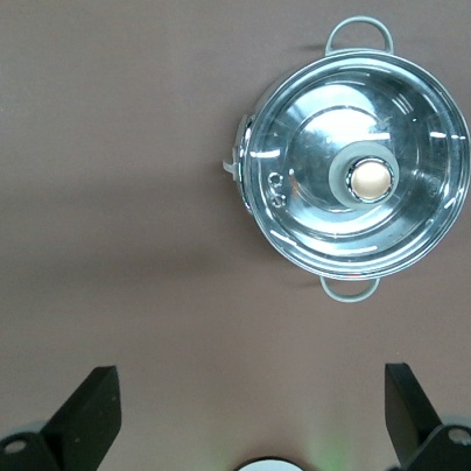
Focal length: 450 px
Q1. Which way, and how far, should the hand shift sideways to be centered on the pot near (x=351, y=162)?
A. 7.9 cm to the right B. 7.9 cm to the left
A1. A. 7.9 cm to the right

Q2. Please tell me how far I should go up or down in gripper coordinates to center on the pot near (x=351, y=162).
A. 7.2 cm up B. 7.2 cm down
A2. A. 7.2 cm up

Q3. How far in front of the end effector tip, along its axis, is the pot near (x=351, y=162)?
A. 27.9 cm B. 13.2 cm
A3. A. 27.9 cm

